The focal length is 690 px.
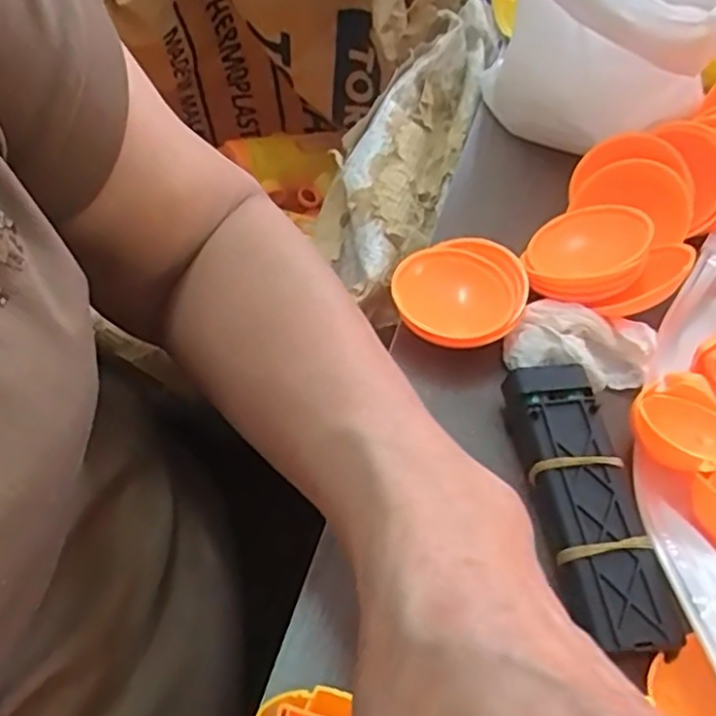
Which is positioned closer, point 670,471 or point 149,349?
point 670,471

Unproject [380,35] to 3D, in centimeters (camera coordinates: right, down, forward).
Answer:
(1.7, -24.1, 51.1)

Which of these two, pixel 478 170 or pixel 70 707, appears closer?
pixel 70 707

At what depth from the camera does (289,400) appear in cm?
21.3

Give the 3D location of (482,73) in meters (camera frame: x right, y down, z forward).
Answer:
(0.084, -0.193, 0.466)

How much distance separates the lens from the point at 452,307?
31.0 centimetres

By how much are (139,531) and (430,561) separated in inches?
6.09

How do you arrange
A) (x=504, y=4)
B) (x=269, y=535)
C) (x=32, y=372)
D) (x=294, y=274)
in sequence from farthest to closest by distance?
(x=504, y=4)
(x=269, y=535)
(x=294, y=274)
(x=32, y=372)

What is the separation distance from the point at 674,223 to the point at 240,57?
0.51m

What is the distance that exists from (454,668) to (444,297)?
0.20m

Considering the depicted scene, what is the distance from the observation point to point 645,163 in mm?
340

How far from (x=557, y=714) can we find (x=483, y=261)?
230 millimetres

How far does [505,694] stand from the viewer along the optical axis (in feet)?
0.42

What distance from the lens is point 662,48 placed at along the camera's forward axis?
0.33 metres

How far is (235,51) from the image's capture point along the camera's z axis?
68.0cm

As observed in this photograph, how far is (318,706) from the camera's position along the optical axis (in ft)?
0.69

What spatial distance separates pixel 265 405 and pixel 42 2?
139 mm

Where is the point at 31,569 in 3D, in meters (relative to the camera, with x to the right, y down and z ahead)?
(-0.096, 0.062, 0.198)

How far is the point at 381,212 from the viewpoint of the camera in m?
0.37

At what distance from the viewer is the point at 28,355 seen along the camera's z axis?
0.599 feet

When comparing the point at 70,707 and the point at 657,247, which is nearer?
the point at 70,707

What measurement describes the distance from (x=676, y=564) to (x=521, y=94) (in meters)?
0.27

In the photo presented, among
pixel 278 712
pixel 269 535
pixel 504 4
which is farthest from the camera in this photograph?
pixel 504 4
